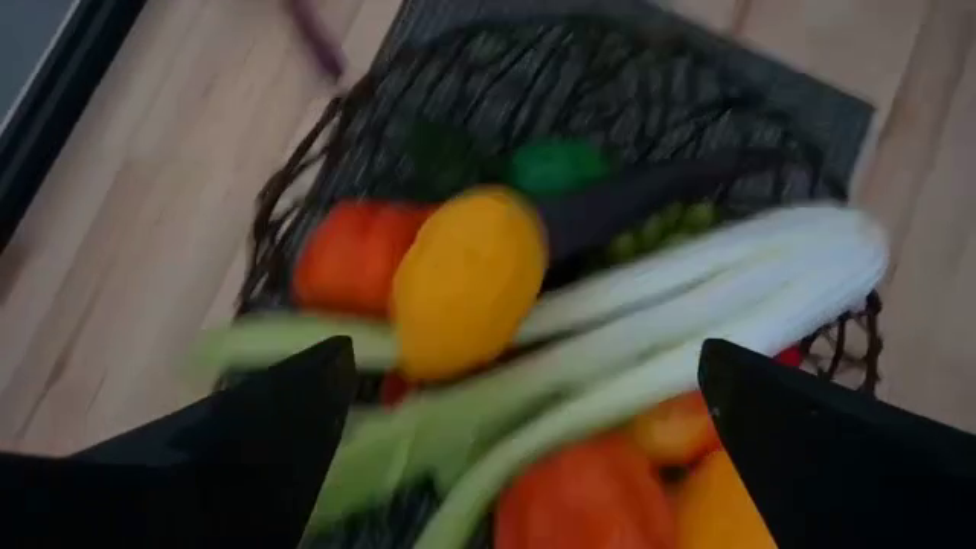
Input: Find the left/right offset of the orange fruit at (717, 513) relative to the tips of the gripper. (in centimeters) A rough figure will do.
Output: I'd say 9 centimeters right.
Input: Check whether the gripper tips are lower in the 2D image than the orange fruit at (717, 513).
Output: No.
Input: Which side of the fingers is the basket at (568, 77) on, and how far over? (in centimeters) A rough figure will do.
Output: Roughly 4 centimeters right for the basket at (568, 77).
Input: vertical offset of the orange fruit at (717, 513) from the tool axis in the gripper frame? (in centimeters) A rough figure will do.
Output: The gripper should go 11 centimeters down.
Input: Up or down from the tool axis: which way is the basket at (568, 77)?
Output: Move the gripper up.
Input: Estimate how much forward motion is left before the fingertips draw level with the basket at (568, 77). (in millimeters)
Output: Approximately 235 millimeters.
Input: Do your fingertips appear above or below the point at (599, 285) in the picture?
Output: In the picture, the fingertips are below the point at (599, 285).
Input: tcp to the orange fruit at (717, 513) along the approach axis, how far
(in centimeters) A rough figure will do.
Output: That'd be 7 centimeters.
